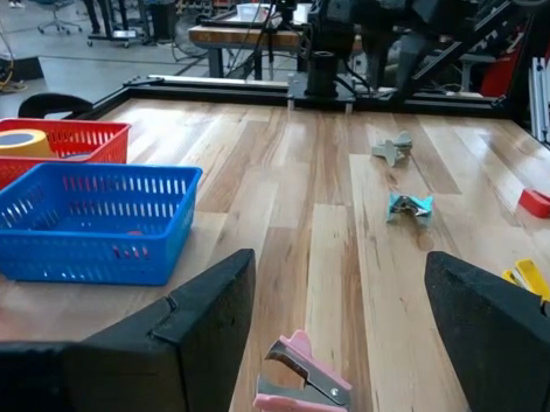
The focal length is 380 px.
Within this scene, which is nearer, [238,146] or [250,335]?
[250,335]

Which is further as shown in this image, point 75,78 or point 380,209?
point 75,78

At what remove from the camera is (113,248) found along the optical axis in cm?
28.7

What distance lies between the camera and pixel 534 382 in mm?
60

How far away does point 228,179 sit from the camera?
48.0cm

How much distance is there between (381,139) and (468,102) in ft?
0.889

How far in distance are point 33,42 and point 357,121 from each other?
185.14 inches

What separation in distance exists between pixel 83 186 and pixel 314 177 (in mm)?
255

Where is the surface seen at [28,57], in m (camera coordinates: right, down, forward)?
(-2.122, -1.284, 3.457)

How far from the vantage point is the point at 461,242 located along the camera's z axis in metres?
0.361

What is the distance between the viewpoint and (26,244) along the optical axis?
0.950ft

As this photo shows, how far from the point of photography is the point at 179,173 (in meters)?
0.368

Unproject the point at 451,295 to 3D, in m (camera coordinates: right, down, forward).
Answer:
(0.043, 0.022, 0.088)

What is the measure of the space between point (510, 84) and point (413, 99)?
0.568 feet

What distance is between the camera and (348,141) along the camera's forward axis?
1.922 feet

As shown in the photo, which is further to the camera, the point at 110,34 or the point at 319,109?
the point at 110,34

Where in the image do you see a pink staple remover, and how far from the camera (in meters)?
(303, 371), 0.230 meters

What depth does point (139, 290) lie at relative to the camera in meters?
0.314
